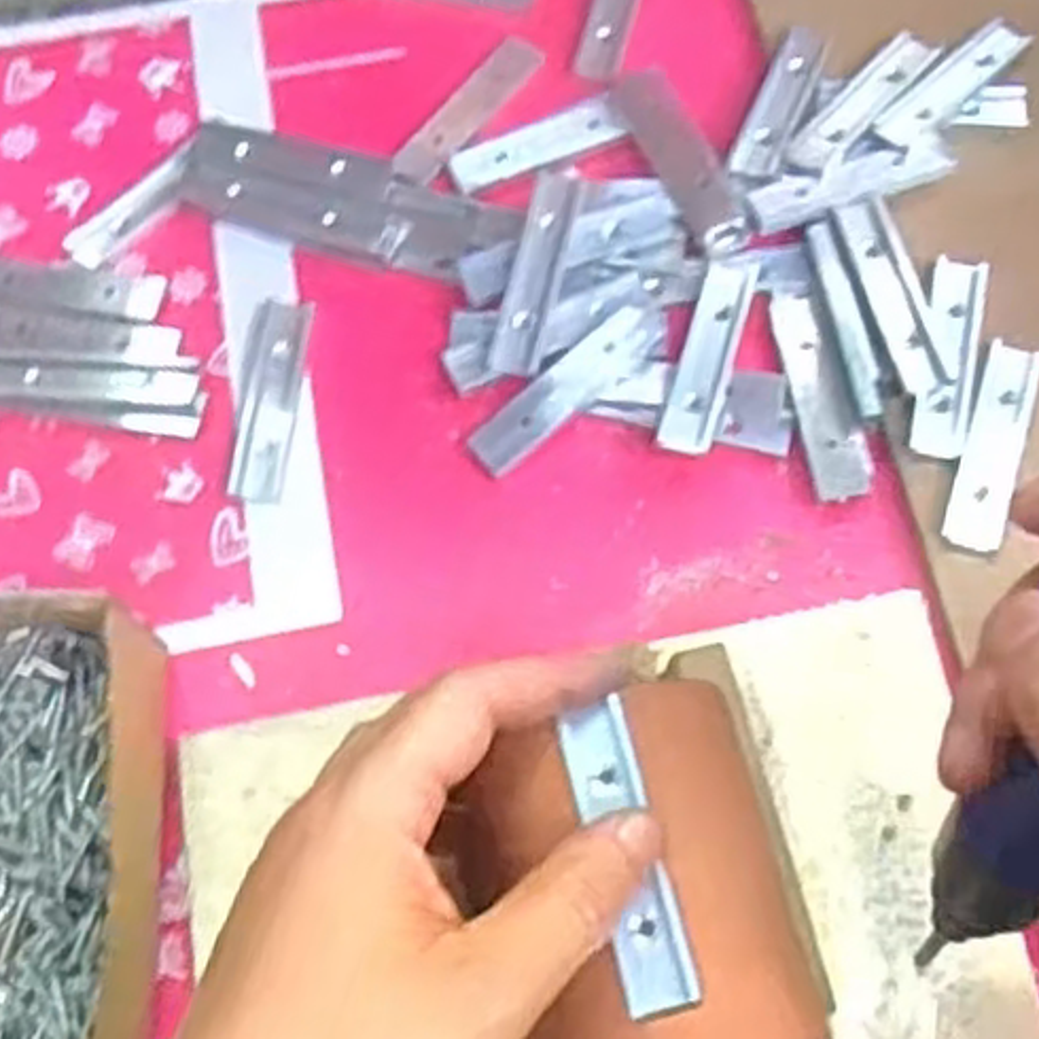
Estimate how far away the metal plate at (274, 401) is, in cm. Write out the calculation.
Edges: (282, 300), (256, 504)
True size ≈ 7.5 cm
Size in pixels = √((282 − 256)² + (504 − 300)²) = 206 px
Focal length ≈ 1400 px
Distance from the camera = focal length × true size ÷ size in pixels = 1400 × 7.5 ÷ 206 = 51.0 cm
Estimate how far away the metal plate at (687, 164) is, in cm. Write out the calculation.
Edges: (626, 71), (738, 250)
True size ≈ 8.1 cm
Size in pixels = √((738 − 626)² + (250 − 71)²) = 211 px
Distance from the camera = focal length × true size ÷ size in pixels = 1400 × 8.1 ÷ 211 = 53.7 cm
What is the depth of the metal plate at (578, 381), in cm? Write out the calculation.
Edges: (475, 461), (661, 312)
True size ≈ 8.6 cm
Size in pixels = √((661 − 475)² + (461 − 312)²) = 238 px
Distance from the camera = focal length × true size ÷ size in pixels = 1400 × 8.6 ÷ 238 = 50.6 cm
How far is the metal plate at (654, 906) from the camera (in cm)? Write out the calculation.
Edges: (586, 705), (667, 1016)
True size ≈ 8.2 cm
Size in pixels = √((667 − 586)² + (1016 − 705)²) = 321 px
Distance from the camera = focal length × true size ÷ size in pixels = 1400 × 8.2 ÷ 321 = 35.8 cm
